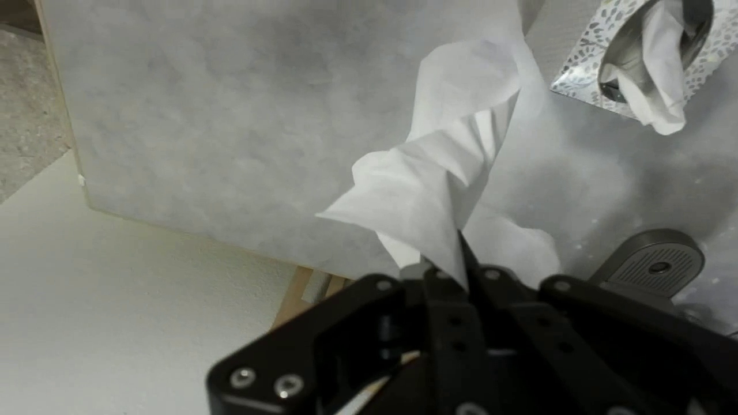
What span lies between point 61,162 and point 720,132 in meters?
1.23

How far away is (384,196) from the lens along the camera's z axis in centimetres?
15.2

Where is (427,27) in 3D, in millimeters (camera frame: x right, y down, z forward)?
(66, -206, 480)

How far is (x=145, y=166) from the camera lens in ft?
2.22

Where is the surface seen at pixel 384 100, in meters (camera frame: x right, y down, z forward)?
(0.019, -0.140, 0.544)

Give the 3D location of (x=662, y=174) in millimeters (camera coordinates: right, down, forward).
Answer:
(383, -46, 553)

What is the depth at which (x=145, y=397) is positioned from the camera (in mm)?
694

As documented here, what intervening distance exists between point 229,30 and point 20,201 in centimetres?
70.1

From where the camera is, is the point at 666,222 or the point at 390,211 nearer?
the point at 390,211

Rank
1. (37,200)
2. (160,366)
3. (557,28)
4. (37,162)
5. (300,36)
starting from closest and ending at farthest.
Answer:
1. (557,28)
2. (300,36)
3. (160,366)
4. (37,200)
5. (37,162)

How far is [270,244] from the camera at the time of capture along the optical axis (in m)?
0.74

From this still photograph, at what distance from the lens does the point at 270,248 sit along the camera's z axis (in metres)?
0.75

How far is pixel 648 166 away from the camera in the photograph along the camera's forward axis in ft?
1.80

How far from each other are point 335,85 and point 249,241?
1.127 ft

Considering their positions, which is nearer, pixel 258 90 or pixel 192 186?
pixel 258 90

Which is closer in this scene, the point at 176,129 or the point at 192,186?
the point at 176,129

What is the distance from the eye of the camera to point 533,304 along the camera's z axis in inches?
4.12

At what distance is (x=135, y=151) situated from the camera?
660 millimetres

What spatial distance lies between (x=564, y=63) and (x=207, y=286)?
74.6 centimetres

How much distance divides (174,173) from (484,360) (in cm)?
68.6

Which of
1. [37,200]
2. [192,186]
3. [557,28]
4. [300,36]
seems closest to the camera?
[557,28]

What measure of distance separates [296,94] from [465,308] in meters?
0.50

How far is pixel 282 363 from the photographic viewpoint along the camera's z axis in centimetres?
8.9
